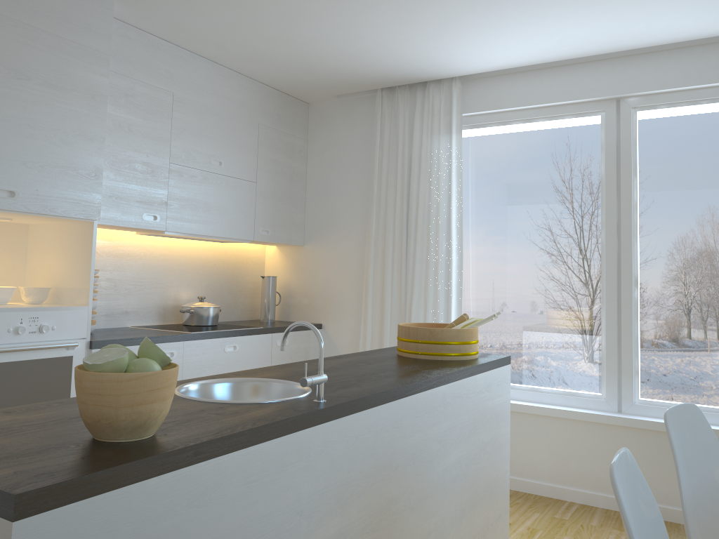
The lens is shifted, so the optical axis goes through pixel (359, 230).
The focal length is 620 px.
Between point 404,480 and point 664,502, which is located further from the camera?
point 664,502

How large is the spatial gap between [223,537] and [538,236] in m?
3.19

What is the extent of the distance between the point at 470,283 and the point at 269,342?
1434mm

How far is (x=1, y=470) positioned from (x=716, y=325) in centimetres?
360

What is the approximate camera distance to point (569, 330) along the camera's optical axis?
3918 mm

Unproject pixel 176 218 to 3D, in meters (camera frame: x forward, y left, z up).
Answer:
(3.81, 1.12, 0.07)

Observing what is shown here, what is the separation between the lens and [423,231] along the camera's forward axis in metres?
4.31

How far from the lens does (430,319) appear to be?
4.20 meters

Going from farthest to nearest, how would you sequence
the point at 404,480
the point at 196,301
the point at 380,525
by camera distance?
the point at 196,301
the point at 404,480
the point at 380,525

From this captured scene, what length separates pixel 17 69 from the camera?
2774 mm

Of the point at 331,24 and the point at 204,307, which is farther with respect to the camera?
the point at 204,307

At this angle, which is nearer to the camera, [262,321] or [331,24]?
[331,24]

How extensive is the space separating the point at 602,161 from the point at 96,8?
302cm

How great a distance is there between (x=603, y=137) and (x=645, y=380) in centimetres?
150

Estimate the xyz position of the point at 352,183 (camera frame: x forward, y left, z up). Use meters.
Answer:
(4.74, 0.06, 0.36)

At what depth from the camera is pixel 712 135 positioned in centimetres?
360

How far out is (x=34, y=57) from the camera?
9.32 ft

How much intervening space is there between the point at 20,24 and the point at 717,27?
11.5 ft

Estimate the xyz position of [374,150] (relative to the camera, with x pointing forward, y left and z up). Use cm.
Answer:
(458, -11, 59)

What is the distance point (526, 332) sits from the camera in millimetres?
4058

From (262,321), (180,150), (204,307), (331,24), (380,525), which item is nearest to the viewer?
(380,525)

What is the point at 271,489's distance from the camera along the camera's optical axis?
143cm

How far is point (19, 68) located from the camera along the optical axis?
9.12 ft
